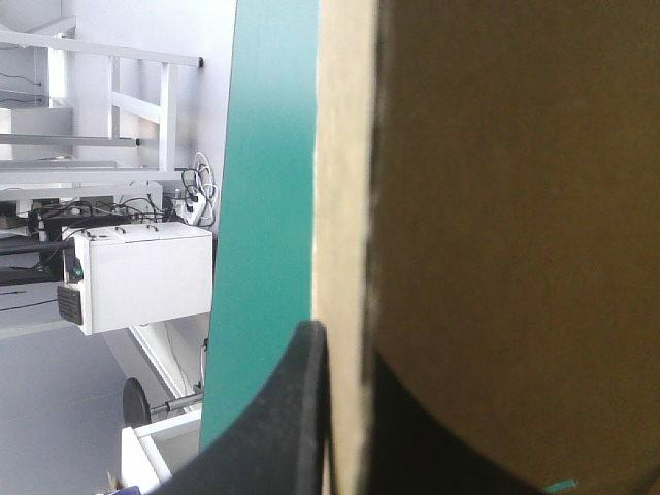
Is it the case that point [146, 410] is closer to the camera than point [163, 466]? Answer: No.
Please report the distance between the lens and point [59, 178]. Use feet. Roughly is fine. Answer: 8
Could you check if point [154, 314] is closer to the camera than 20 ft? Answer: Yes.
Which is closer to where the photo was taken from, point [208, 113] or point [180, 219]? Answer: point [208, 113]
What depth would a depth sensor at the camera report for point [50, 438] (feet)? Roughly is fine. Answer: 9
